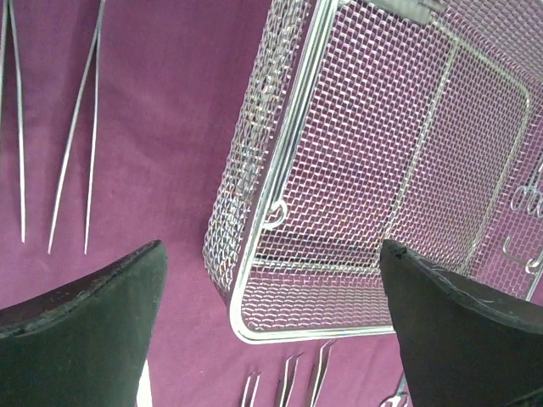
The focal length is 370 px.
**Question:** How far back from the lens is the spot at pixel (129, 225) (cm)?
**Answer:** The camera is 21.3 cm from the spot at pixel (129, 225).

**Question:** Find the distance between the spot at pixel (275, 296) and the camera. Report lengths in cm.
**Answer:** The camera is 25.3 cm from the spot at pixel (275, 296).

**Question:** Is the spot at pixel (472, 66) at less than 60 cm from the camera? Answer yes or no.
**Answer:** Yes.

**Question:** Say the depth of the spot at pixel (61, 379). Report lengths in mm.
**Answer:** Approximately 77 mm.

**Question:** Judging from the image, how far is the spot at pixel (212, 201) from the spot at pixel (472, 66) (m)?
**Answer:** Approximately 0.257 m.

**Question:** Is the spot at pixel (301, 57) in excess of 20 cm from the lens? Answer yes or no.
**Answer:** No.

